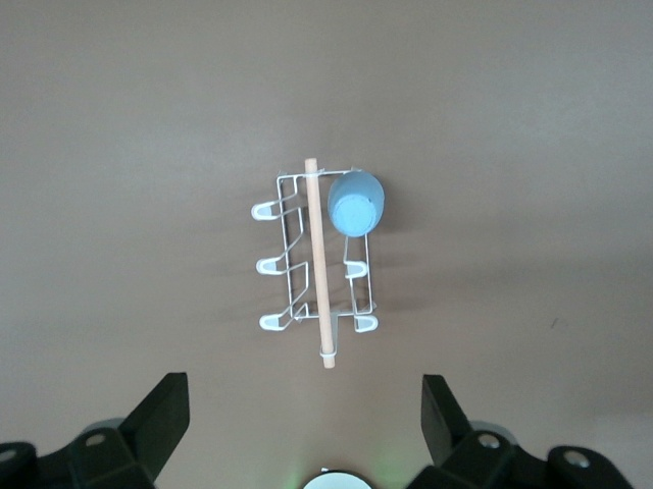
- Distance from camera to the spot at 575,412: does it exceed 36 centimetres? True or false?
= True.
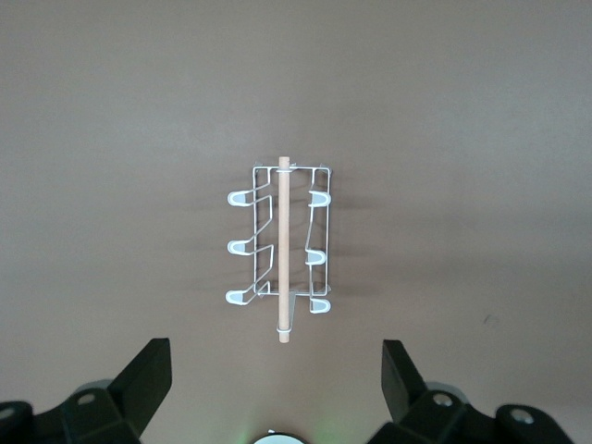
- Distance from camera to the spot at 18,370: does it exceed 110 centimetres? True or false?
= False.
